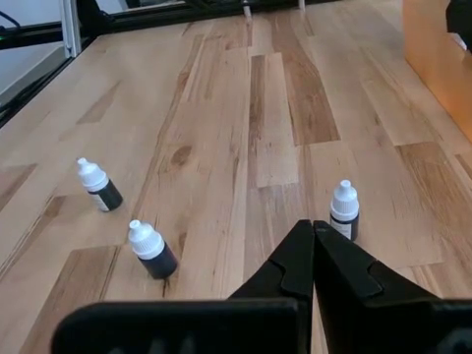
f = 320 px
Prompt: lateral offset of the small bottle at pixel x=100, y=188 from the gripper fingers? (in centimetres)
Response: 15.2 cm to the left

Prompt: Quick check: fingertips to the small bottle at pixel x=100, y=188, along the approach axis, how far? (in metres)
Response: about 0.136 m

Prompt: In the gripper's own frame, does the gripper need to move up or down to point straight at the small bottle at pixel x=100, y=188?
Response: down

